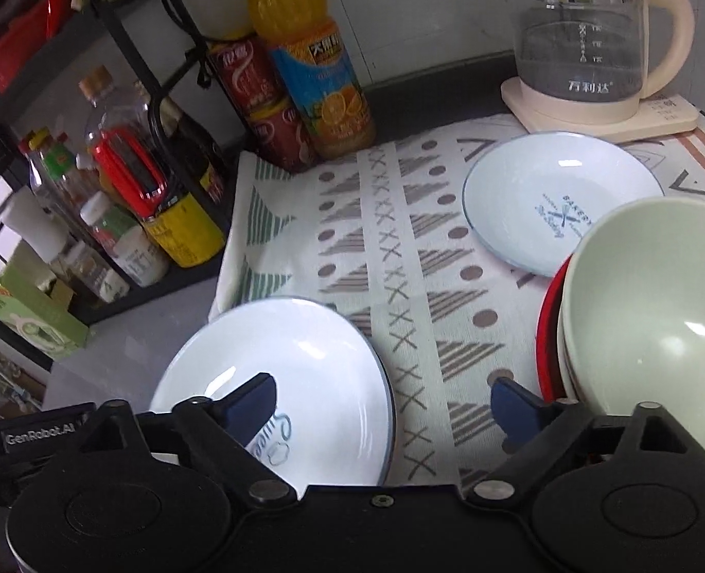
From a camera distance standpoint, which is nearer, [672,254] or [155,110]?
[672,254]

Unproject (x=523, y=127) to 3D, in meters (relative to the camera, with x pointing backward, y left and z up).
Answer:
(-0.369, -0.187, 0.178)

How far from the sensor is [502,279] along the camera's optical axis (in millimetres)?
276

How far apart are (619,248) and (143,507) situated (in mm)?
208

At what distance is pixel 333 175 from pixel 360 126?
6.7 cm

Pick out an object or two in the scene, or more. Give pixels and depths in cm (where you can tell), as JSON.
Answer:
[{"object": "orange juice bottle", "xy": [309, 67], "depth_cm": 35.0}, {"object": "large white plate", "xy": [288, 359], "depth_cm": 28.7}, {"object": "glass kettle", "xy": [582, 40]}, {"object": "small white plate", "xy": [556, 200], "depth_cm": 29.6}]

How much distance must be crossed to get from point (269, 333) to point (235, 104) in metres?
0.293

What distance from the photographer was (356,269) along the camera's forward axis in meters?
0.335

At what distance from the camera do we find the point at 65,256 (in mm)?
403

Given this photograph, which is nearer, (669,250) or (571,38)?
(669,250)

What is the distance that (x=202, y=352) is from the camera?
0.300 metres

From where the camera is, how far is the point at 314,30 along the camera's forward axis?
0.323 meters

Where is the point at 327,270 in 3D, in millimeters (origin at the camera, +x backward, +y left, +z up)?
(-347, 23, 14)

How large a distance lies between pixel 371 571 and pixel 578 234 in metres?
0.304

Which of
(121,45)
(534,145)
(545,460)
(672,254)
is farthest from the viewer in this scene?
(534,145)

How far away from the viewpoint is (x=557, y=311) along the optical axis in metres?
0.166

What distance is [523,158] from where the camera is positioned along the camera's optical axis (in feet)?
1.033

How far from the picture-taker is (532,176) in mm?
313
